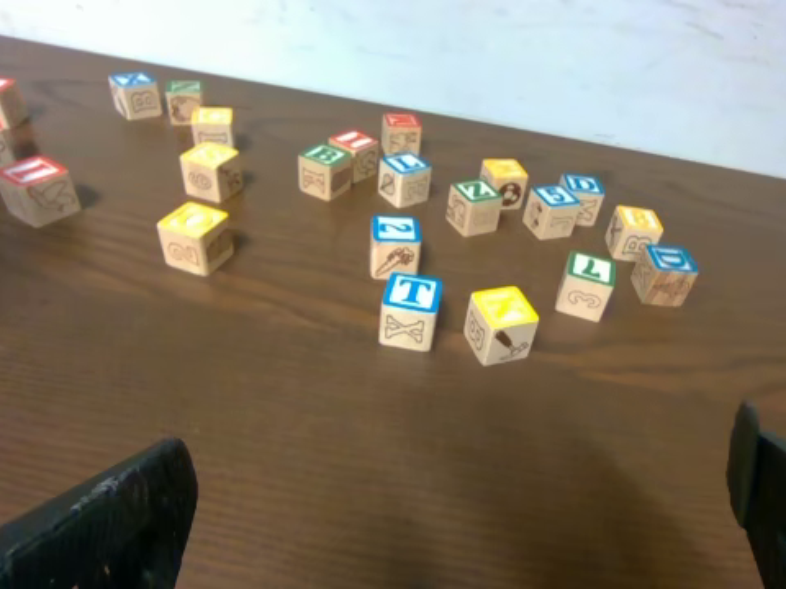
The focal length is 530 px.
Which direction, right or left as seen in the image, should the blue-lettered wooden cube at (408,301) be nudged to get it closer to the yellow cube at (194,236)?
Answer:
left
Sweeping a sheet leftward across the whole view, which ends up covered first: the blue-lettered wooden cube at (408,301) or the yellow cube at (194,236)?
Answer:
the blue-lettered wooden cube
